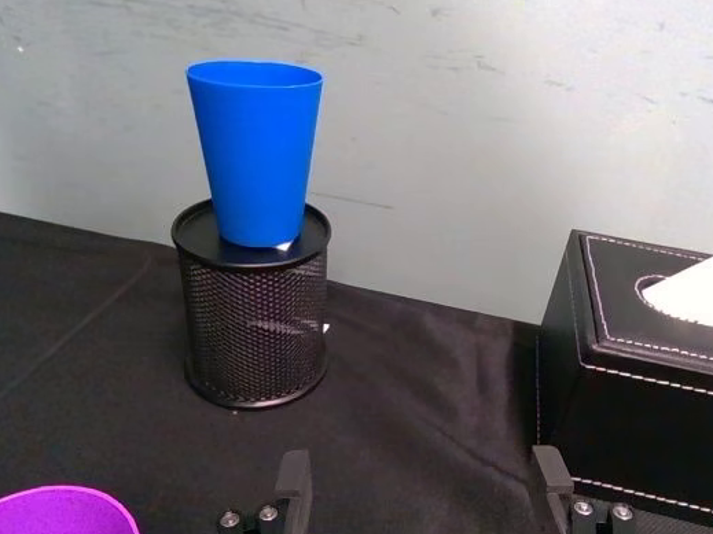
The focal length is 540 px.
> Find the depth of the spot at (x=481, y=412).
Depth: 32 cm.
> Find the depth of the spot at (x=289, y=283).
Depth: 27 cm.
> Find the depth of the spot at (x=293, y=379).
Depth: 31 cm.
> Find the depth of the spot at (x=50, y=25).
Depth: 70 cm.
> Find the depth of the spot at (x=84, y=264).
Depth: 43 cm.
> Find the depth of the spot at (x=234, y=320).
Depth: 28 cm.
